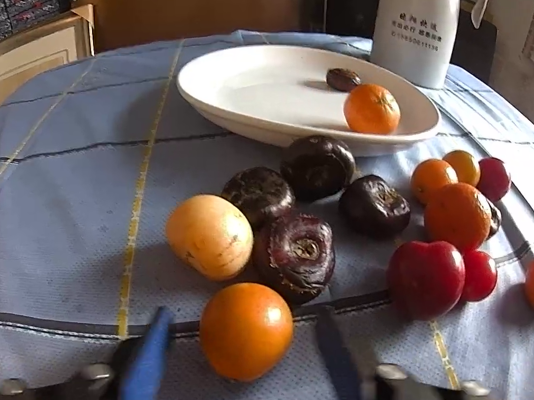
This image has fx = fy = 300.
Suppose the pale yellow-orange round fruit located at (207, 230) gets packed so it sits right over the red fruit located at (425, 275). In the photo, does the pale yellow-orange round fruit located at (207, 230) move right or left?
Right

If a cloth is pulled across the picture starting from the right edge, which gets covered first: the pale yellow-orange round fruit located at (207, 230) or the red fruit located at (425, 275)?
The red fruit

